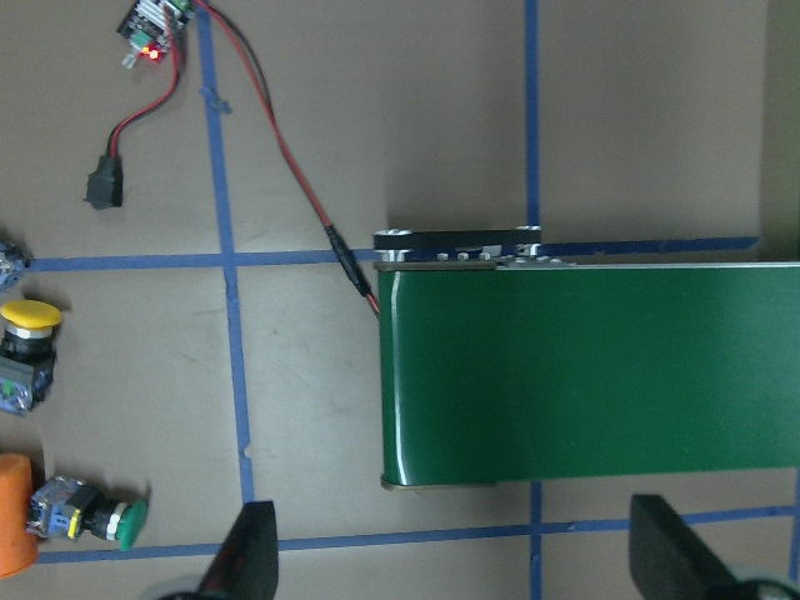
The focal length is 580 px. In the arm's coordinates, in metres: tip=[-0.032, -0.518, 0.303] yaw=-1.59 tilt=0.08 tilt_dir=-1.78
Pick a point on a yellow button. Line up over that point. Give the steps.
Yellow button: pixel (26, 313)
Spot straight below the gripper: (398, 344)
Gap right in the picture: about -0.265 m
Gap up in the picture: about 0.021 m
Picture right, in the arm's axes = (cos(yaw), sin(yaw)) = (cos(-1.59), sin(-1.59)) = (-0.019, -1.000)
Picture up, in the arm's axes = (-sin(yaw), cos(yaw)) = (1.000, -0.019)
Move = gap right * picture right + gap up * picture up = -0.265 * (-0.019, -1.000) + 0.021 * (1.000, -0.019) = (0.026, 0.265) m
Goal = tip + move = (-0.032, -0.518) + (0.026, 0.265) = (-0.006, -0.253) m
Distance to move = sqrt(0.026^2 + 0.265^2) = 0.266 m
Already lined up (within 0.02 m)? 0.266 >= 0.02, so no
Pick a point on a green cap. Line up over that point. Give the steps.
Green cap: pixel (134, 515)
Spot straight below the gripper: (398, 344)
Gap right in the picture: about -0.206 m
Gap up in the picture: about -0.142 m
Picture right, in the arm's axes = (cos(yaw), sin(yaw)) = (cos(-1.59), sin(-1.59)) = (-0.019, -1.000)
Picture up, in the arm's axes = (-sin(yaw), cos(yaw)) = (1.000, -0.019)
Move = gap right * picture right + gap up * picture up = -0.206 * (-0.019, -1.000) + (-0.142) * (1.000, -0.019) = (-0.138, 0.209) m
Goal = tip + move = (-0.032, -0.518) + (-0.138, 0.209) = (-0.170, -0.309) m
Distance to move = sqrt((-0.138)^2 + 0.209^2) = 0.250 m
Already lined up (within 0.02 m)? 0.250 >= 0.02, so no
